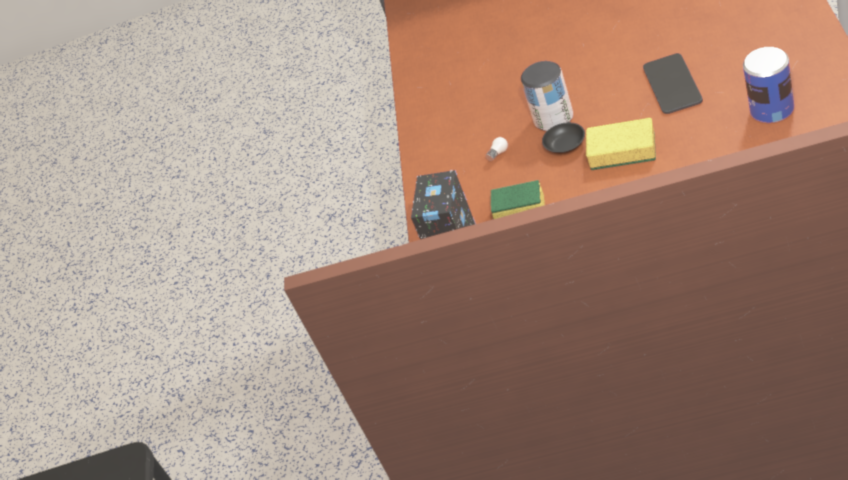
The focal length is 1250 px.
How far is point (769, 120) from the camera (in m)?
2.120
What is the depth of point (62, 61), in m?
4.672
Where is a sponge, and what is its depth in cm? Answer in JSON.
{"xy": [516, 198], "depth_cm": 212.6}
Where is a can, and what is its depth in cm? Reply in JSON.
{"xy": [546, 94], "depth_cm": 221.9}
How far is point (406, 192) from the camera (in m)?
2.284
